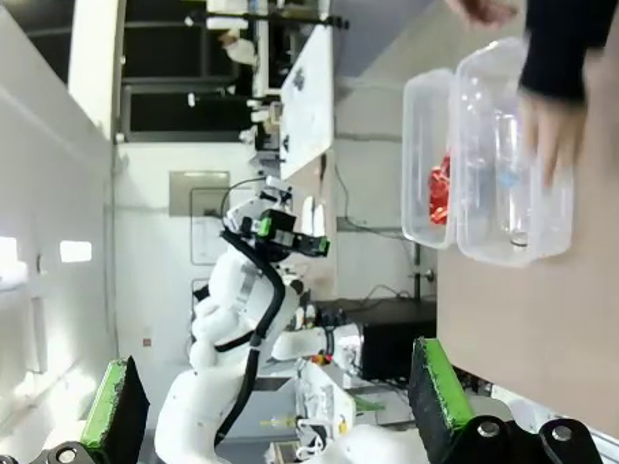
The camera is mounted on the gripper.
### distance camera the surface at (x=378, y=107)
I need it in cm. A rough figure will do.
Approx. 323 cm

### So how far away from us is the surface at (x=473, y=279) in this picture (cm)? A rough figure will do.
Approx. 94 cm

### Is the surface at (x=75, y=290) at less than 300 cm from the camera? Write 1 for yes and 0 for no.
0

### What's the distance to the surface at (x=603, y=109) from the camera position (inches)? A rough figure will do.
Approx. 23 in

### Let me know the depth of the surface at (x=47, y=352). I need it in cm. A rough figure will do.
Approx. 319 cm

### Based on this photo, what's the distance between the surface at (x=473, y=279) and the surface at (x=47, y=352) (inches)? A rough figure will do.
Approx. 129 in

